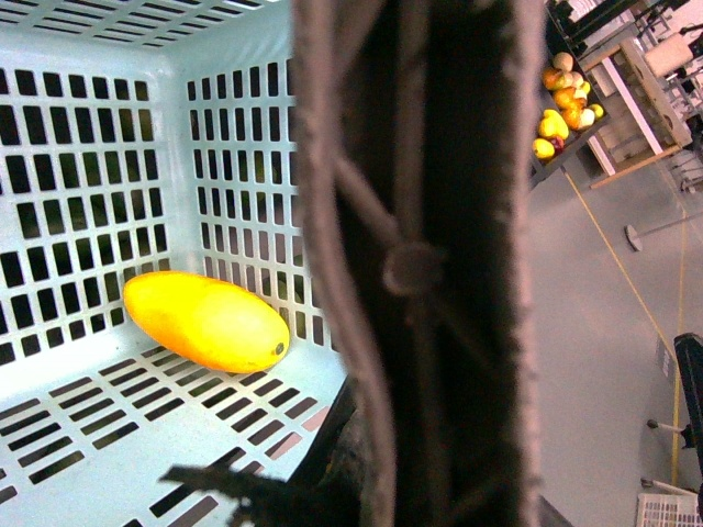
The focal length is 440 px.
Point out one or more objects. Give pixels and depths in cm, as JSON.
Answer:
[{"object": "mango", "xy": [205, 321], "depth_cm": 27.8}]

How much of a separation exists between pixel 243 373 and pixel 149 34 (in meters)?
0.216

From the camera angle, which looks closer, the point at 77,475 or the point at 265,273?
the point at 77,475

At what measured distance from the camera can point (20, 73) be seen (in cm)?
24.1

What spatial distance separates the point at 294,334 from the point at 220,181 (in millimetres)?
116

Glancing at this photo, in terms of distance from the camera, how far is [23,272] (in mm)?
255

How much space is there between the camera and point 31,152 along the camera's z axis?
247 mm

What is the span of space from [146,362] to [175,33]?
0.700ft

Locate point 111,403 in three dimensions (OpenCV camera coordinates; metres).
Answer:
(-0.148, 0.083, 0.269)

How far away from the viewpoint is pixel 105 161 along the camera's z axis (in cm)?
28.3

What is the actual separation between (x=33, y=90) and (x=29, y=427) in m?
0.191

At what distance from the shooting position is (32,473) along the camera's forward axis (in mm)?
217

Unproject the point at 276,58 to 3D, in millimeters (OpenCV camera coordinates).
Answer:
(-42, -120, 248)

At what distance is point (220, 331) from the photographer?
10.93 inches

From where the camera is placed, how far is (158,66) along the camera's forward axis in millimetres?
289

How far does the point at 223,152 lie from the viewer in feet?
0.964
